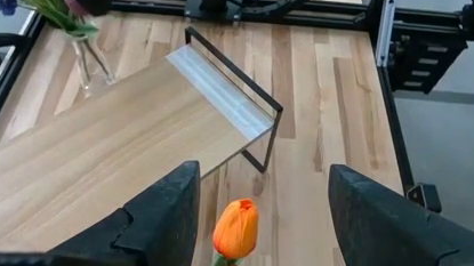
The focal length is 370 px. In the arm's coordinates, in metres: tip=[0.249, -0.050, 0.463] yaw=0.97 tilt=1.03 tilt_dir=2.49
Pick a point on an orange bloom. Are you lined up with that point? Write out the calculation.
Orange bloom: pixel (234, 227)
Going straight down, the gripper lands: below the image
Gap right in the image ≈ 0.002 m
Gap up in the image ≈ 0.052 m
Image right, in the arm's axes = (cos(yaw), sin(yaw)) = (cos(0.97), sin(0.97)) = (0.565, 0.825)
Image up, in the arm's axes = (-sin(yaw), cos(yaw)) = (-0.825, 0.565)
Move = gap right · image right + gap up · image up = 0.002 · (0.565, 0.825) + 0.052 · (-0.825, 0.565) = (-0.042, 0.031) m
Goal = tip + move = (0.249, -0.050) + (-0.042, 0.031) = (0.207, -0.019) m
Distance to move = √((-0.042)² + 0.031²) = 0.052 m
Lined up (within 0.02 m)? 0.052 ≥ 0.02, so no
